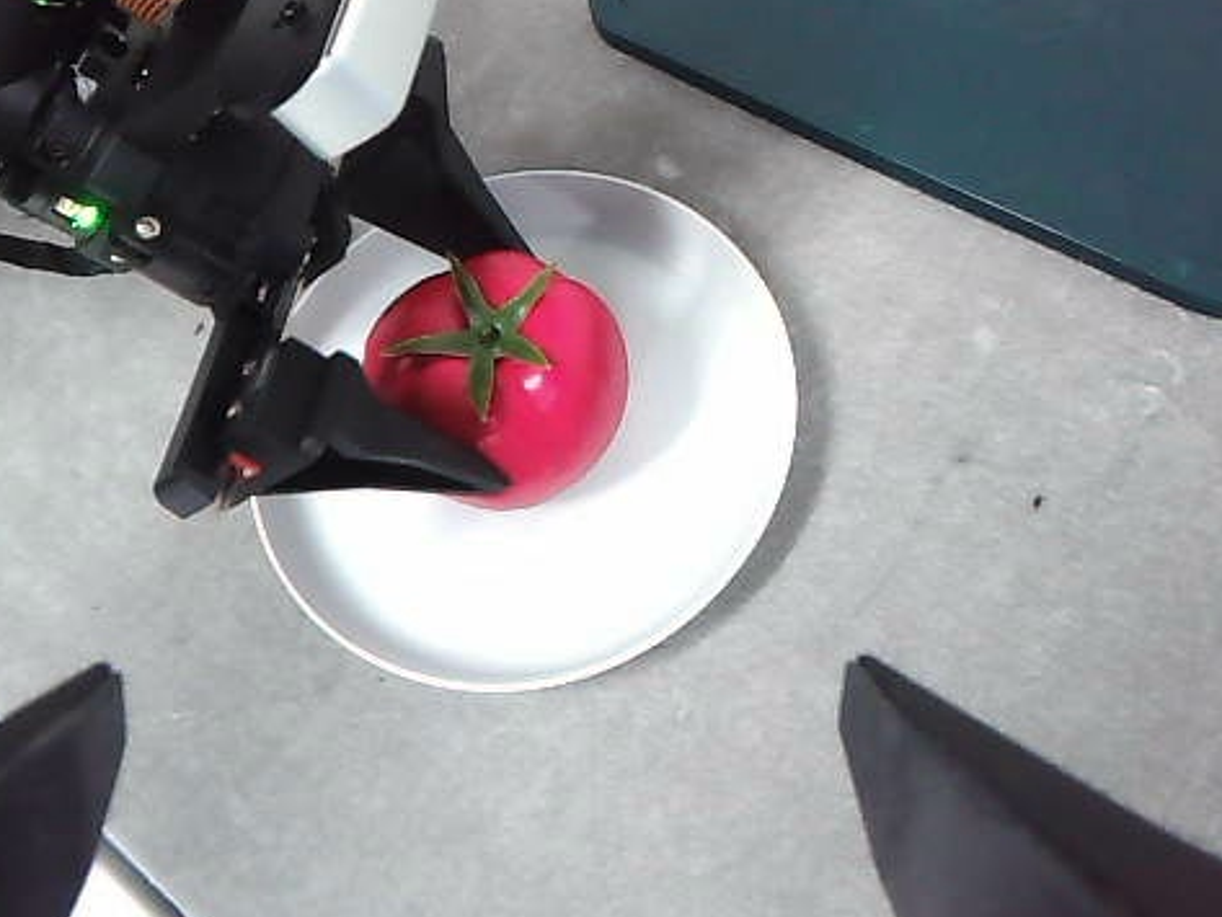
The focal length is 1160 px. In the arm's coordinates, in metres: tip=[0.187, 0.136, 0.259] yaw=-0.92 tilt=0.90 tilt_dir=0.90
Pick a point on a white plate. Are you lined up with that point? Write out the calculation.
White plate: at (453, 595)
Going straight down, the gripper lands at: (735, 910)
Error right in the image ≈ -0.080 m
Error up in the image ≈ 0.095 m
Image right, in the arm's axes = (cos(yaw), sin(yaw)) = (cos(-0.92), sin(-0.92)) = (0.606, -0.796)
Image up, in the arm's axes = (-sin(yaw), cos(yaw)) = (0.796, 0.606)
Move = error right × image right + error up × image up = -0.080 × (0.606, -0.796) + 0.095 × (0.796, 0.606) = (0.027, 0.121) m
New position = tip + move = (0.187, 0.136) + (0.027, 0.121) = (0.214, 0.257) m
Distance to move = √(0.027² + 0.121²) = 0.124 m
Lined up (within 0.02 m)? 0.124 ≥ 0.02, so no
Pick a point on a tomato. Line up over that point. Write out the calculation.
Tomato: at (499, 350)
Going straight down, the gripper lands at: (735, 910)
Error right in the image ≈ -0.043 m
Error up in the image ≈ 0.140 m
Image right, in the arm's axes = (cos(yaw), sin(yaw)) = (cos(-0.92), sin(-0.92)) = (0.606, -0.796)
Image up, in the arm's axes = (-sin(yaw), cos(yaw)) = (0.796, 0.606)
Move = error right × image right + error up × image up = -0.043 × (0.606, -0.796) + 0.140 × (0.796, 0.606) = (0.085, 0.119) m
New position = tip + move = (0.187, 0.136) + (0.085, 0.119) = (0.272, 0.255) m
Distance to move = √(0.085² + 0.119²) = 0.146 m
Lined up to begin with (within 0.02 m)? 0.146 ≥ 0.02, so no
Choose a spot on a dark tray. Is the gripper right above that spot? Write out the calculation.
Dark tray: at (1011, 1)
Going straight down, the gripper lands at: (735, 910)
Error right in the image ≈ 0.124 m
Error up in the image ≈ 0.289 m
Image right, in the arm's axes = (cos(yaw), sin(yaw)) = (cos(-0.92), sin(-0.92)) = (0.606, -0.796)
Image up, in the arm's axes = (-sin(yaw), cos(yaw)) = (0.796, 0.606)
Move = error right × image right + error up × image up = 0.124 × (0.606, -0.796) + 0.289 × (0.796, 0.606) = (0.305, 0.076) m
New position = tip + move = (0.187, 0.136) + (0.305, 0.076) = (0.492, 0.212) m
Distance to move = √(0.305² + 0.076²) = 0.314 m
Lined up (within 0.02 m)? 0.314 ≥ 0.02, so no
